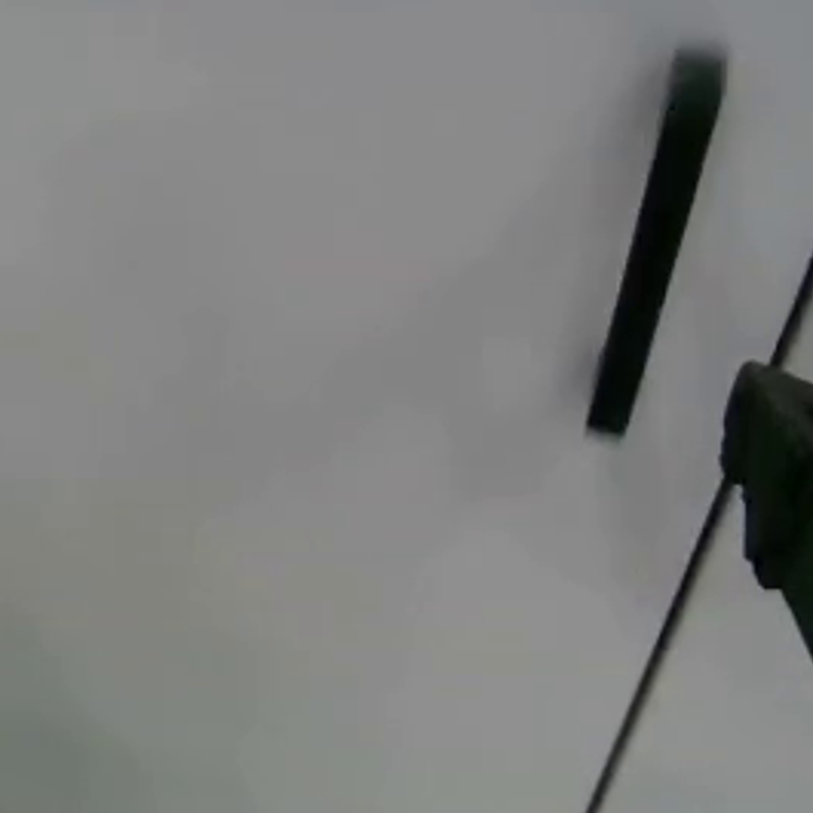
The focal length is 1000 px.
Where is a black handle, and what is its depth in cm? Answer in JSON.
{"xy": [691, 111], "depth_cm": 22.8}
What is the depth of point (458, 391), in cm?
32.3
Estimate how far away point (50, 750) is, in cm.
55.7
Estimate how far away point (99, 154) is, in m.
0.311
